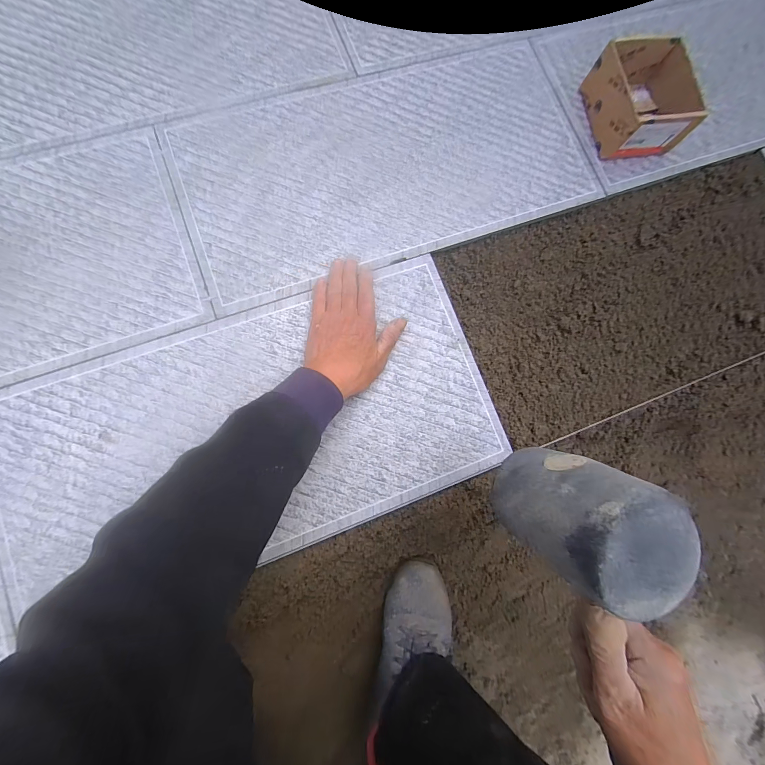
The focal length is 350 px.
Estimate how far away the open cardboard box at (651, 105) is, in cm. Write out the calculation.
Edges: (581, 98), (703, 98)
Actual size ≈ 18.3 cm
Size in the image = 703 - 581 = 122 px
Depth = focal length · actual size / size in the image = 350 · 18.3 / 122 = 52.5 cm
